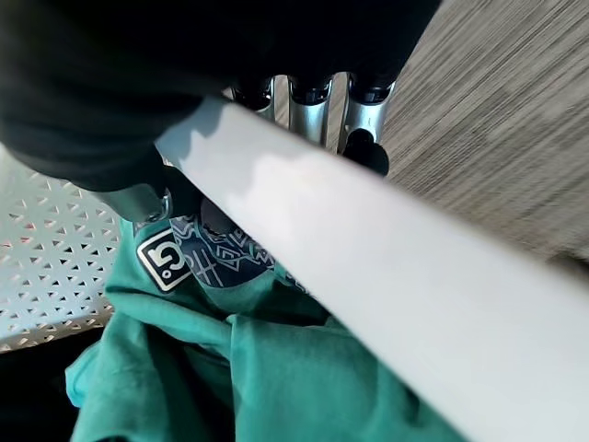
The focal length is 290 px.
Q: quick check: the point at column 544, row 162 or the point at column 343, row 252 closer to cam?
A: The point at column 343, row 252.
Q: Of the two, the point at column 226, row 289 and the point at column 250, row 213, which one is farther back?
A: The point at column 226, row 289.
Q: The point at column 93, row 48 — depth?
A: 0.048 m.
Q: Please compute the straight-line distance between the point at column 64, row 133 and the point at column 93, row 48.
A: 0.023 m.
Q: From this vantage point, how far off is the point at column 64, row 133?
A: 0.062 m.
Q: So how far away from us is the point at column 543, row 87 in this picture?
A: 0.585 m.
